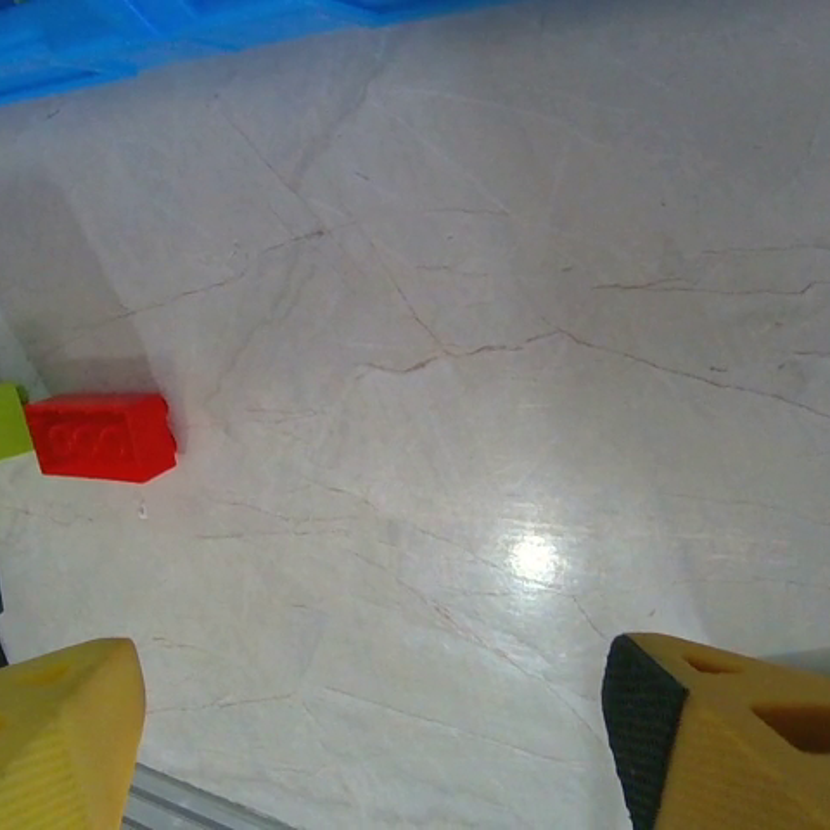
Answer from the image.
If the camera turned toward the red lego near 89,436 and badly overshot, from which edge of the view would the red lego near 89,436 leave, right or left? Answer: right
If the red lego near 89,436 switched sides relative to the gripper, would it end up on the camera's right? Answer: yes
